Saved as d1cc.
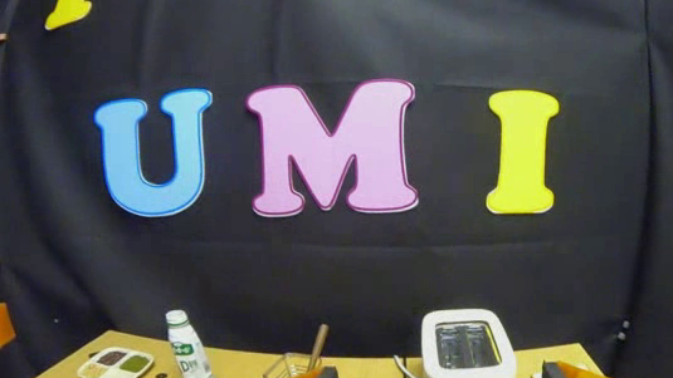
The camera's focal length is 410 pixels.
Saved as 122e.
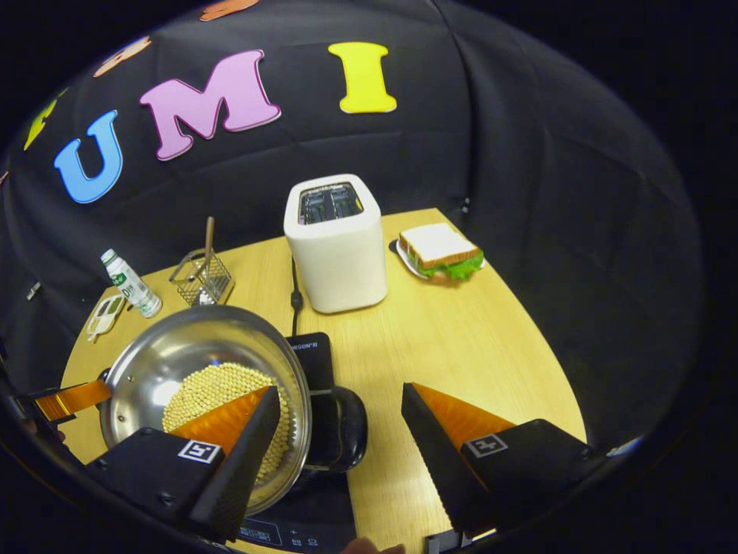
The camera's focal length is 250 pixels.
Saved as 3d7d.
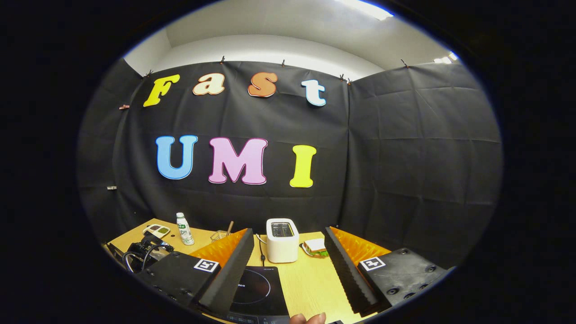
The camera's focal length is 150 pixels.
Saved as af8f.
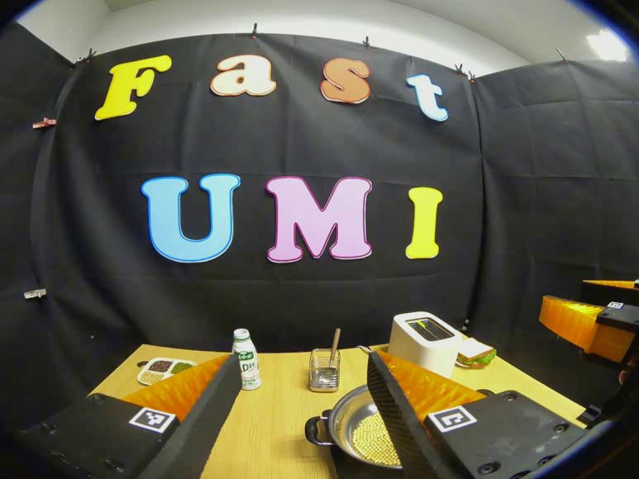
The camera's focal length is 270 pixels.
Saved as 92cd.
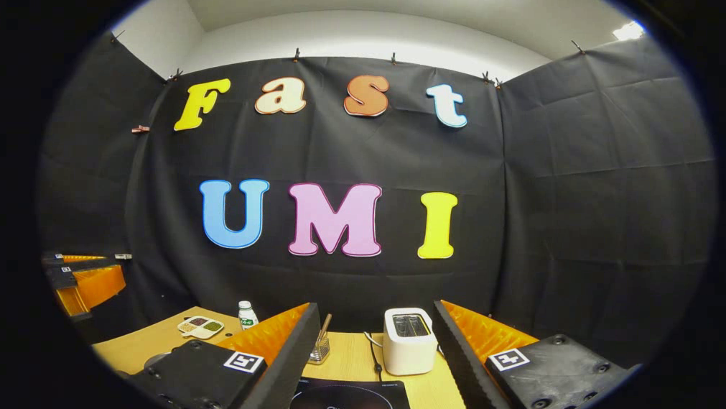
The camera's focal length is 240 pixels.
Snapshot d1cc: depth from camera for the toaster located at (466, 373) 45.1 centimeters.
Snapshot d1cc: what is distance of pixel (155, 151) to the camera 93.1 centimeters.
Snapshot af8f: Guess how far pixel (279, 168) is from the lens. 81.3 centimeters.
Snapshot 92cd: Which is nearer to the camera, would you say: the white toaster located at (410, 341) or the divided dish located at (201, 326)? The white toaster.
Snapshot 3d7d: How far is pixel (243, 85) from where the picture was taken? 92.3 centimeters.
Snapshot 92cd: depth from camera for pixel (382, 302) 90.5 centimeters.
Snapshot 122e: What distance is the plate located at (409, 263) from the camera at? 43.5 centimeters.
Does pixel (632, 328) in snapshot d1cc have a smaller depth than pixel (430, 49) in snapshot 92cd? Yes.
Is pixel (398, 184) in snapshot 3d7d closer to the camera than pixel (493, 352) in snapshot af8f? No.
